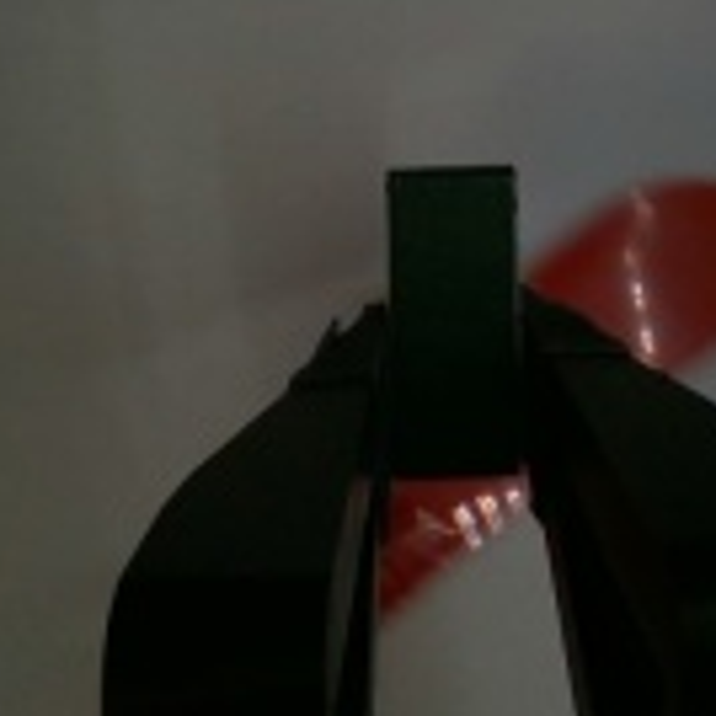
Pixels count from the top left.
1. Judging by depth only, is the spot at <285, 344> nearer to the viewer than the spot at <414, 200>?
No.
